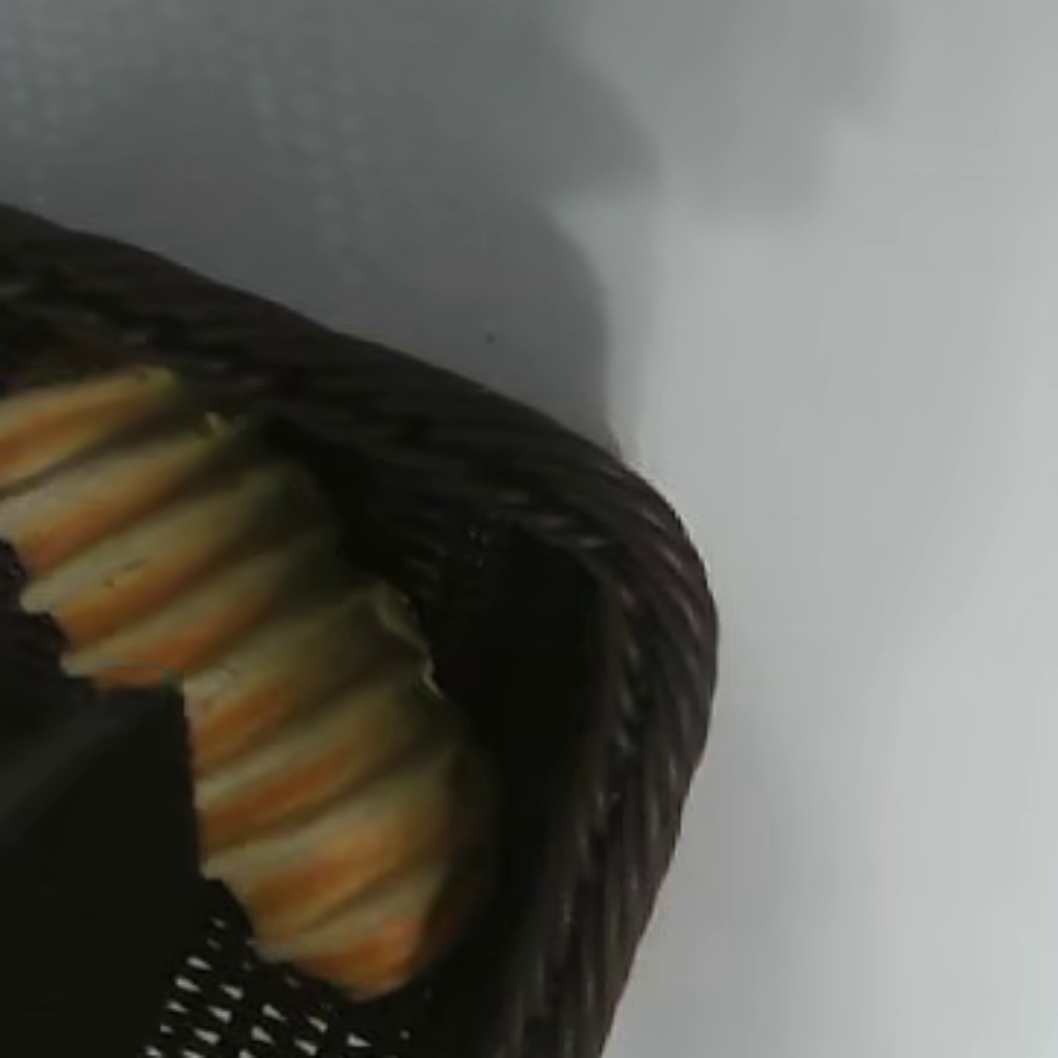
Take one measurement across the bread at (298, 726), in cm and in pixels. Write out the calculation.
Actual span ≈ 13.4 cm
Endpoints: (59, 381), (449, 943)
Span in the image = √((449 − 59)² + (943 − 381)²) = 684 px
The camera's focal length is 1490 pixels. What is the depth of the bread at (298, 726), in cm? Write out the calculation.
Depth = focal length × actual span ÷ span in the image = 1490 × 13.4 ÷ 684 = 29.2 cm
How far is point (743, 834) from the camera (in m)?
0.305
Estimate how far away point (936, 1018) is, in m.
0.302
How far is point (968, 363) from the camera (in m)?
0.296
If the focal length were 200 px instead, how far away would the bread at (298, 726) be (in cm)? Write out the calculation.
Depth = focal length × actual span ÷ span in the image = 200 × 13.4 ÷ 684 = 3.9 cm
